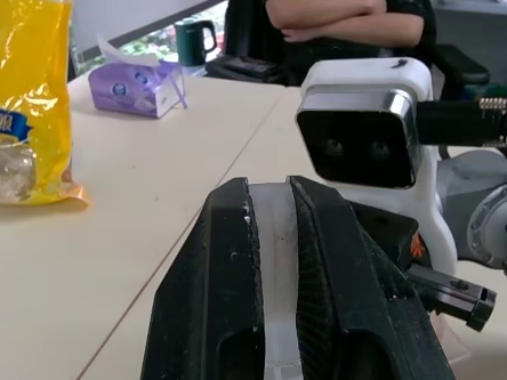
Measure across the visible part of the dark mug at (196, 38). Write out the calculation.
Physical size ≈ 14.7 cm
Endpoints: (196, 21), (196, 66)
Size in the image = 66 - 21 = 45 px
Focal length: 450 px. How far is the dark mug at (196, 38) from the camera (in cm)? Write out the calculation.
Depth = focal length · physical size / size in the image = 450 · 14.7 / 45 = 147.0 cm
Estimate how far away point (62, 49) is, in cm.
45.7
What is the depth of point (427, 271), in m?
0.158
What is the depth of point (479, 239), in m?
0.233
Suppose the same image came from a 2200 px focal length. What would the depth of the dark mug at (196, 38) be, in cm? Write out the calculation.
Depth = focal length · physical size / size in the image = 2200 · 14.7 / 45 = 718.7 cm
